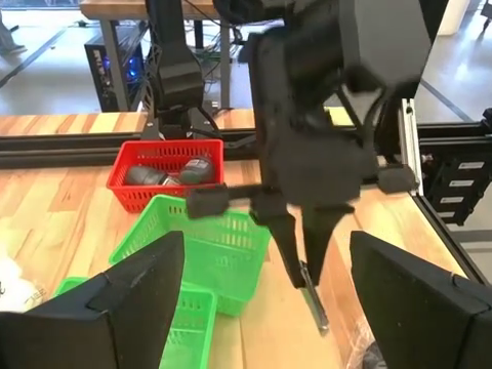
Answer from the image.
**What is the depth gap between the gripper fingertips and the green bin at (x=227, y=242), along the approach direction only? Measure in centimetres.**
27.9 centimetres.

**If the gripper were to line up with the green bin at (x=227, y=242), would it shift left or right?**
Left.

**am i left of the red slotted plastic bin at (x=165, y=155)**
No.

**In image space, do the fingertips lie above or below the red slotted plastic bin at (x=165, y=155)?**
Below.

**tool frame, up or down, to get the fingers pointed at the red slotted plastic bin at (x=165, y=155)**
Down.

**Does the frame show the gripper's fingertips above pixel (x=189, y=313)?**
Yes.

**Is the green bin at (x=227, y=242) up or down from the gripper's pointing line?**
Down.

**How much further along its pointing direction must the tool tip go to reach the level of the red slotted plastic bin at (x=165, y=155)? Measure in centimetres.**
40.7 centimetres.

